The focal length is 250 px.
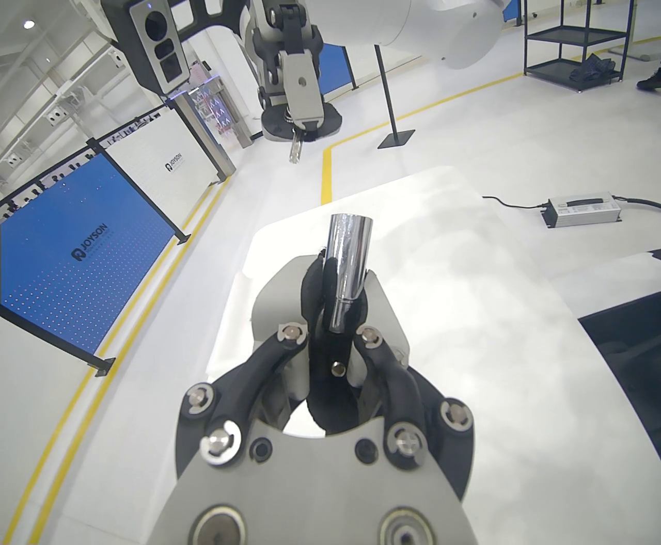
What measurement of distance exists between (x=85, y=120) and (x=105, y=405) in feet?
17.53

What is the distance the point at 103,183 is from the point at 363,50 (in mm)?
4301

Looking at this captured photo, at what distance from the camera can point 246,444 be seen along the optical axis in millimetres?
62

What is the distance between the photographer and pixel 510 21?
326.7 cm

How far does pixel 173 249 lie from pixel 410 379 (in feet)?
10.43

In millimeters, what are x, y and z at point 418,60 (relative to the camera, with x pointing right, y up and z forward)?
(1680, 3546, 3847)

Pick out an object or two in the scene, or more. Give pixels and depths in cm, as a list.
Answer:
- chrome barrel (349, 269): 10.8 cm

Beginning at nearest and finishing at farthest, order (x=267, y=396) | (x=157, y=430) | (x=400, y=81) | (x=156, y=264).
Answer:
1. (x=267, y=396)
2. (x=157, y=430)
3. (x=156, y=264)
4. (x=400, y=81)

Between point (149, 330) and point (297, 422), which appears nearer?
point (297, 422)

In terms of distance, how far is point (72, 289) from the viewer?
5.472 feet

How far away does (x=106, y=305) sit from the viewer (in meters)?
1.87

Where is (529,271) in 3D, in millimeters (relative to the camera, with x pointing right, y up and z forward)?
(324, 8, 362)

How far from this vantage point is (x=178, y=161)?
9.798 ft

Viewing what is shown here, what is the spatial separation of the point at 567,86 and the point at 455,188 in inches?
99.21

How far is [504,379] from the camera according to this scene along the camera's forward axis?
0.958 feet

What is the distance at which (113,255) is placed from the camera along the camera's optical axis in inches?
79.07

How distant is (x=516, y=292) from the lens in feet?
1.16

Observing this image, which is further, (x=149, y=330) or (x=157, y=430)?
(x=149, y=330)
